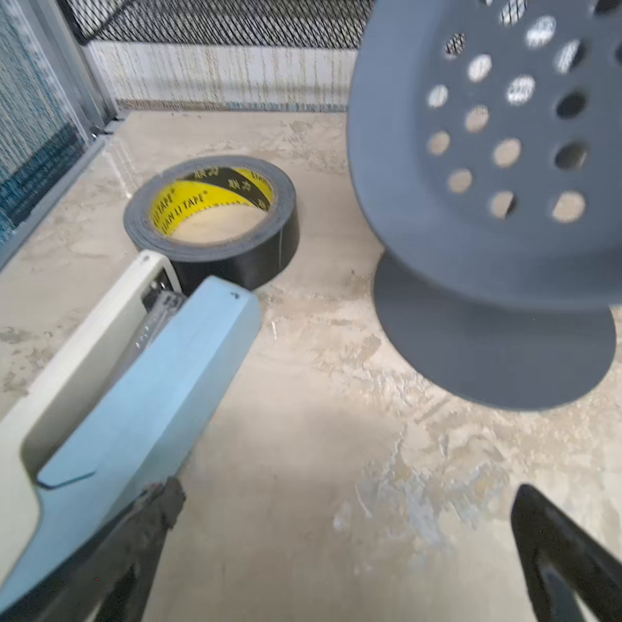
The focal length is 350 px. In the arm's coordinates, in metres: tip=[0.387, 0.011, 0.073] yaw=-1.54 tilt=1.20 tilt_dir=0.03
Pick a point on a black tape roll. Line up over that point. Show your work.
Black tape roll: pixel (246, 260)
Spot straight below the gripper: (341, 541)
Error right in the image ≈ -0.055 m
Error up in the image ≈ 0.125 m
Image right, in the arm's axes = (cos(yaw), sin(yaw)) = (cos(-1.54), sin(-1.54)) = (0.031, -1.000)
Image up, in the arm's axes = (-sin(yaw), cos(yaw)) = (1.000, 0.031)
Move = error right × image right + error up × image up = -0.055 × (0.031, -1.000) + 0.125 × (1.000, 0.031) = (0.123, 0.059) m
Goal = tip + move = (0.387, 0.011) + (0.123, 0.059) = (0.510, 0.070) m
Length of the move = √(0.123² + 0.059²) = 0.136 m
Already lined up (within 0.02 m)? 0.136 ≥ 0.02, so no
